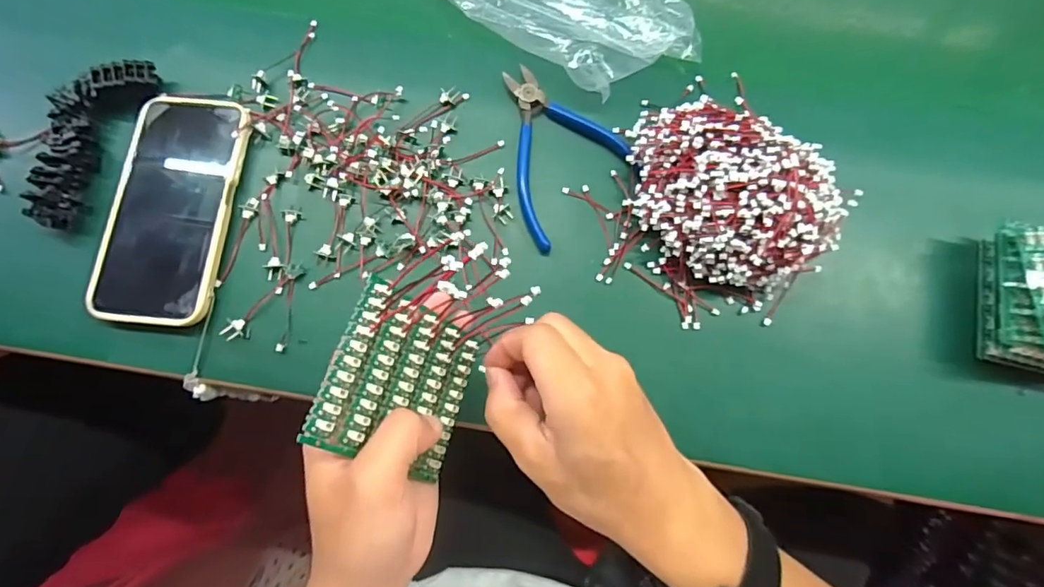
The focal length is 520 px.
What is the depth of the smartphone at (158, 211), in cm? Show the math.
Edges: (196, 97), (143, 326)
True span across the view ≈ 17.1 cm
Apparent span = √((196 - 143)² + (326 - 97)²) = 235 px
Depth = focal length × true span / apparent span = 520 × 17.1 / 235 = 37.8 cm
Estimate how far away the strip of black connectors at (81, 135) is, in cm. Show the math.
Edges: (139, 60), (39, 225)
True span across the view ≈ 14.1 cm
Apparent span = √((139 - 39)² + (225 - 60)²) = 193 px
Depth = focal length × true span / apparent span = 520 × 14.1 / 193 = 38.0 cm
